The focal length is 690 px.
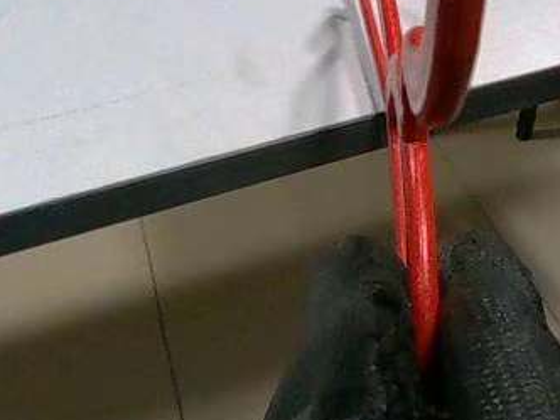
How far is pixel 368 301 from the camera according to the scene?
0.231ft

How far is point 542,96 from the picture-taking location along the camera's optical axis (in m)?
0.23

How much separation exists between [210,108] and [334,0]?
0.254ft

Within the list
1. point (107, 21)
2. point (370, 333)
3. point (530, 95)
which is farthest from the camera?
point (107, 21)

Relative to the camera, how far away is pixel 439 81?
64 mm

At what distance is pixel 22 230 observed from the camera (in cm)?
20.5

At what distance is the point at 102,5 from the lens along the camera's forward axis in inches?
11.00

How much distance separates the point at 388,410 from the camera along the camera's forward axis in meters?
0.06

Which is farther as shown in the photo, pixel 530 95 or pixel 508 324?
pixel 530 95

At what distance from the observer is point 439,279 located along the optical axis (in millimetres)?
78

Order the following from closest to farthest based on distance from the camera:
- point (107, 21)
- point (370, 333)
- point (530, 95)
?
point (370, 333), point (530, 95), point (107, 21)

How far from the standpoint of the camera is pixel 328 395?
61 millimetres

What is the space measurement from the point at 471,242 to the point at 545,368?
2.5cm

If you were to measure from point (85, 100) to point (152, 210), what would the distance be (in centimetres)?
5.1

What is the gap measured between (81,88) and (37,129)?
2.2 centimetres

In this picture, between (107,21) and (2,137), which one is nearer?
(2,137)

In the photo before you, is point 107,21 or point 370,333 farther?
point 107,21

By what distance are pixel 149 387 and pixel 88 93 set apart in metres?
0.79

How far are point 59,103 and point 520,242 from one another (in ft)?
3.16

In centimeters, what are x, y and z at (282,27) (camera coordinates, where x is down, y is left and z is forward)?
(-6.7, -0.2, 25.5)

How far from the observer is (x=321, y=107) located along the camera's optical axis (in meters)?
0.22

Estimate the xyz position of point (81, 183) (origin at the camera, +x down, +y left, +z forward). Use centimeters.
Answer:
(-0.8, 5.7, 20.8)

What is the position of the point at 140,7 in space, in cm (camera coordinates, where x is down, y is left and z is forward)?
(-7.9, 5.3, 27.5)
